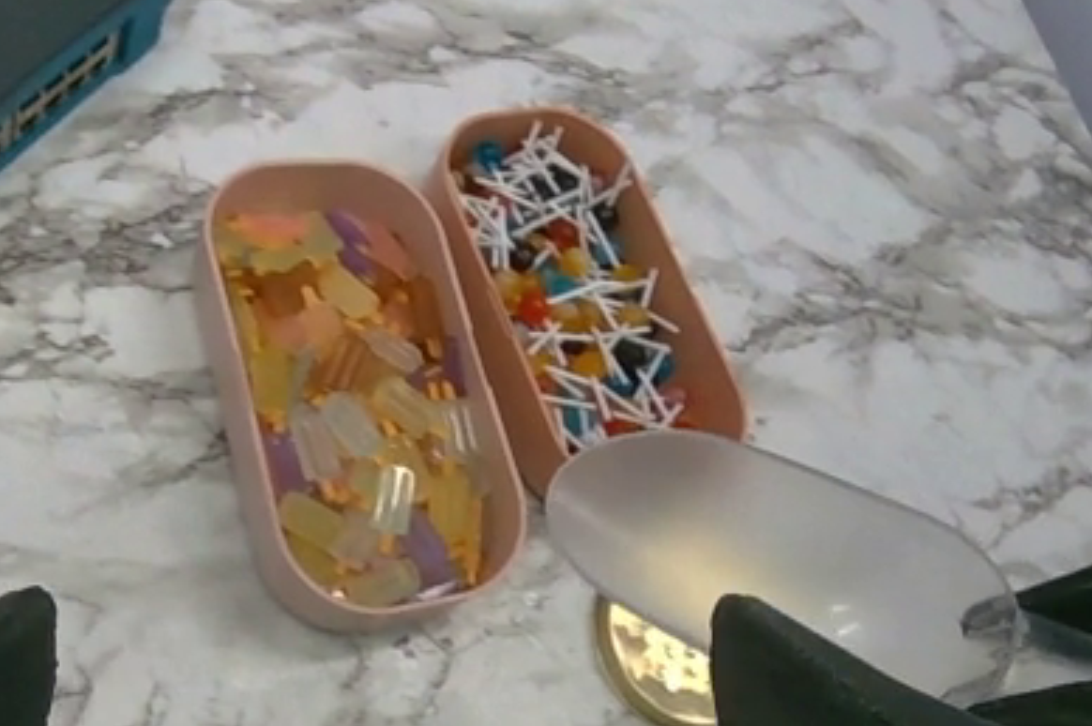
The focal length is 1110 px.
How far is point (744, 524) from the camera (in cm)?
28.7
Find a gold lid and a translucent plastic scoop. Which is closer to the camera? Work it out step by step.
Gold lid: pixel (657, 671), depth ~ 46.6 cm
Translucent plastic scoop: pixel (676, 521), depth ~ 28.8 cm
Depths: 28.8 < 46.6
Closer: translucent plastic scoop
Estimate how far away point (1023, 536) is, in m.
0.588
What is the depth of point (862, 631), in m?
0.278
